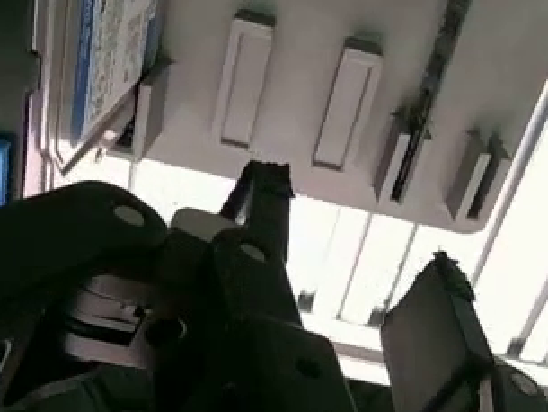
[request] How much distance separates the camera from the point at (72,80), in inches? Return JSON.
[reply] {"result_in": 7.9}
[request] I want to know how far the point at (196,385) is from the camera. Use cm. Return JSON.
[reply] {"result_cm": 10.1}
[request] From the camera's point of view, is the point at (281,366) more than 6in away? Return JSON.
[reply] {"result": false}
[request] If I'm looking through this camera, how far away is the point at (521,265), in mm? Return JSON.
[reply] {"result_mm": 360}
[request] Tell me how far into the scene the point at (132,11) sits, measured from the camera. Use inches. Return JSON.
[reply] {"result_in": 10.0}
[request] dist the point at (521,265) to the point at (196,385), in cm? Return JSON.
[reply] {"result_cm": 29.4}
